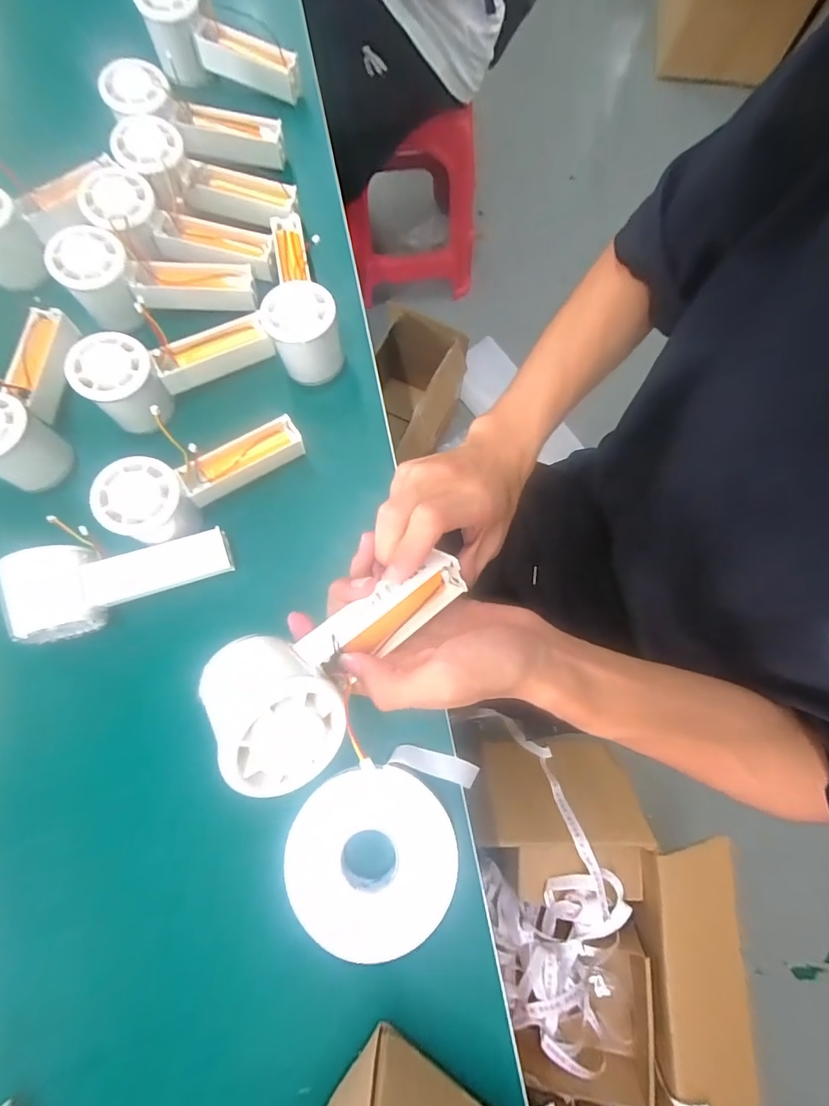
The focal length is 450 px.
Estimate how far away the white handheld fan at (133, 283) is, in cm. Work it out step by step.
Opposite edges: (44, 254), (255, 309)
Real span ≈ 18.5 cm
Span in pixels = sqrt((255 - 44)^2 + (309 - 254)^2) = 218 px
Distance = focal length * real span / span in pixels = 450 * 18.5 / 218 = 38.2 cm
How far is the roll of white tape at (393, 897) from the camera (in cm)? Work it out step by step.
Opposite edges: (396, 748), (396, 959)
Real span ≈ 14.8 cm
Span in pixels = 959 - 748 = 211 px
Distance = focal length * real span / span in pixels = 450 * 14.8 / 211 = 31.6 cm
